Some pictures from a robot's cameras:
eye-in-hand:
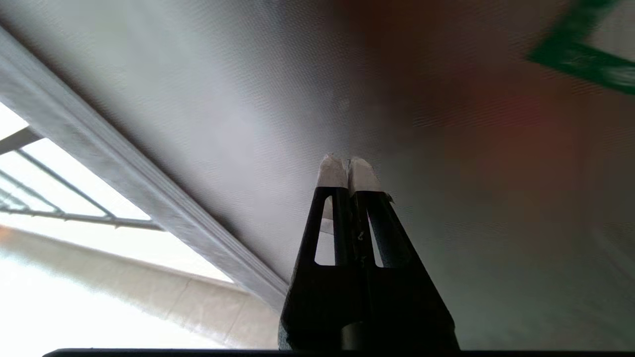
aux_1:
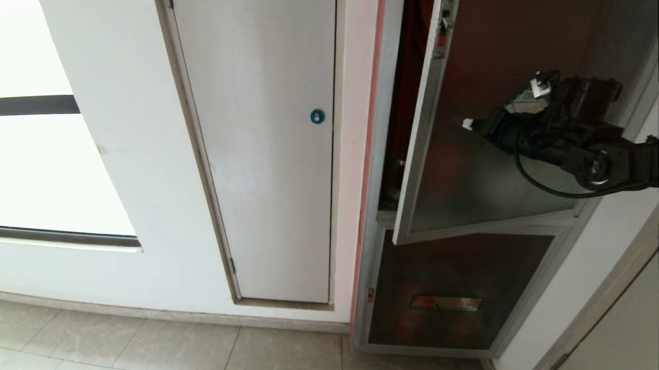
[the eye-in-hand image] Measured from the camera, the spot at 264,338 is 1.59 m away.
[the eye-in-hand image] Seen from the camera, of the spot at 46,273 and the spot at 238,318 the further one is the spot at 46,273.
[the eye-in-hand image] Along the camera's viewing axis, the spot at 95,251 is 3.16 m out.
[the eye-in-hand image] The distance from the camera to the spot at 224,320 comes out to 1.80 m.
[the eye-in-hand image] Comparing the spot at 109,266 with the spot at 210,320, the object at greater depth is the spot at 109,266.
